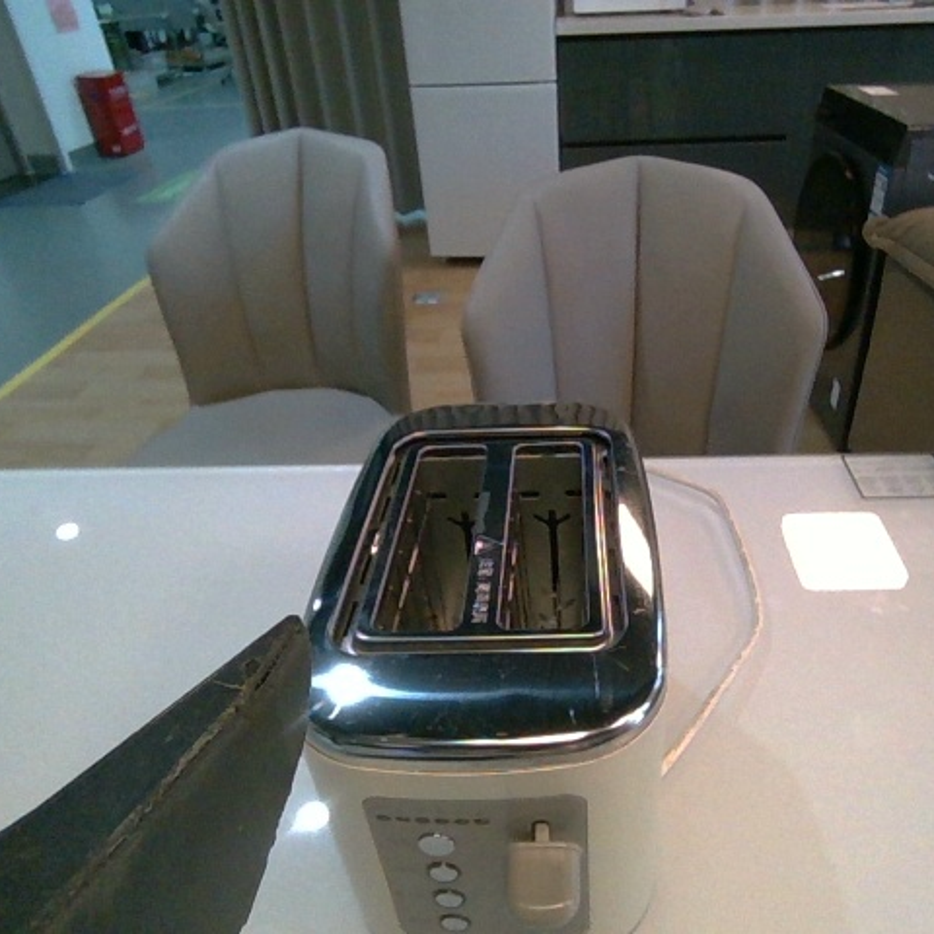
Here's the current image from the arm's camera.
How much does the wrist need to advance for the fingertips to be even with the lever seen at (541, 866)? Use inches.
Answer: 4.0
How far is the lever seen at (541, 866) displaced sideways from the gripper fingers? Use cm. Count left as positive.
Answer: 1.7
